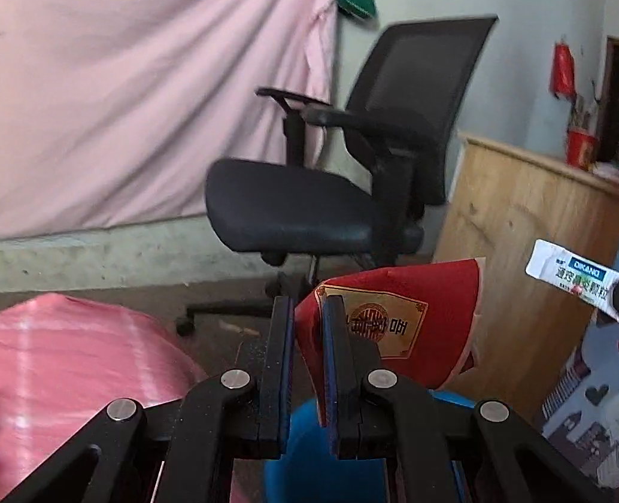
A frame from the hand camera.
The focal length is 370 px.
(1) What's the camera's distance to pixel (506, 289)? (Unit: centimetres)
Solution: about 60.8 cm
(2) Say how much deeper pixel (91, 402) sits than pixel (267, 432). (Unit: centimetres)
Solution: about 15.3 cm
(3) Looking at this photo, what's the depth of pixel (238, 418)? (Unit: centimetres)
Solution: about 7.2 cm
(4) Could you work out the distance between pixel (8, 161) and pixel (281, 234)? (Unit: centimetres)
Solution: about 84.6 cm
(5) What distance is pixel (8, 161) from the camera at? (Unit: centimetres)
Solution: about 75.9 cm
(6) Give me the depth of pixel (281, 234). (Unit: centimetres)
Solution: about 62.4 cm
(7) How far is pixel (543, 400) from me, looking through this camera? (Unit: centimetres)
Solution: about 34.9 cm
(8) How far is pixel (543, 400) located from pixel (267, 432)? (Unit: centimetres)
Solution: about 42.8 cm
